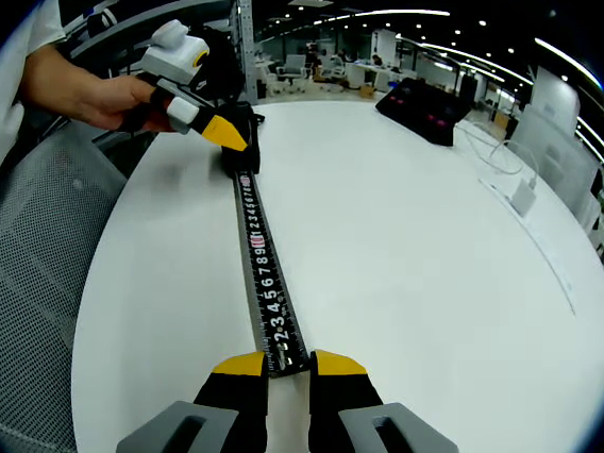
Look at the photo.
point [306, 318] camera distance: 14.4cm
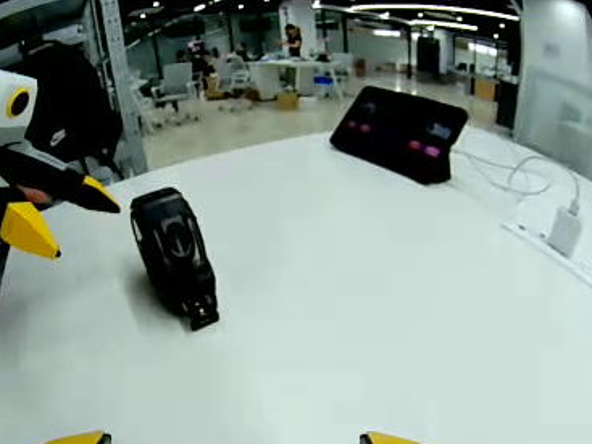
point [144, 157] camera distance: 98.1cm
